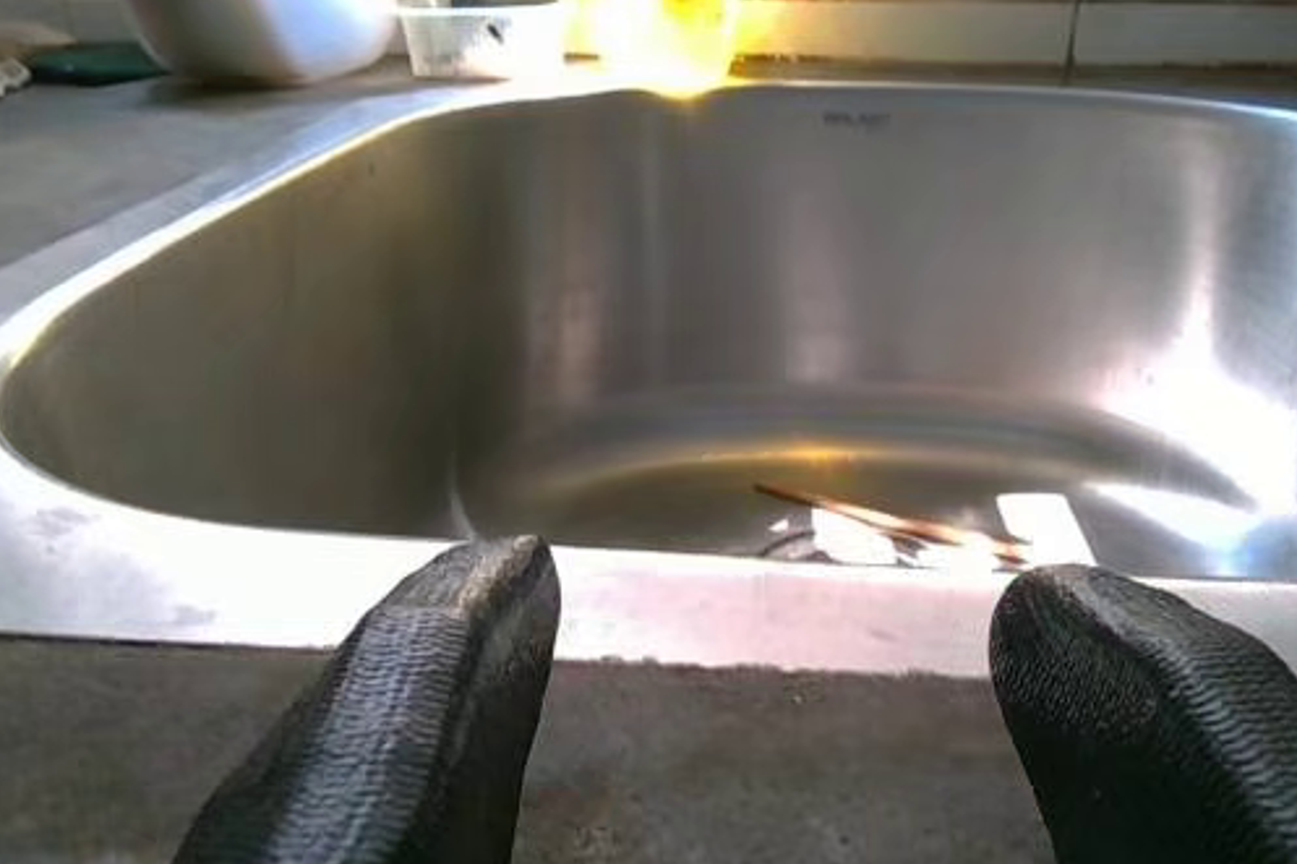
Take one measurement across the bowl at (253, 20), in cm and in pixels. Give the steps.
True size ≈ 11.5 cm
Edges: (135, 23), (393, 18)
Apparent size = √((393 - 135)² + (23 - 18)²) = 258 px
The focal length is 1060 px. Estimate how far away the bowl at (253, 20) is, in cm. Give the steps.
Depth = focal length × true size / apparent size = 1060 × 11.5 / 258 = 47.2 cm
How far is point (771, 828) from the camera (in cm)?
9.6
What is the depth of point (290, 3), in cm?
47.6
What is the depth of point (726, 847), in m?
0.094
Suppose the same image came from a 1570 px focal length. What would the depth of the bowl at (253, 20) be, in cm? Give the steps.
Depth = focal length × true size / apparent size = 1570 × 11.5 / 258 = 70.0 cm
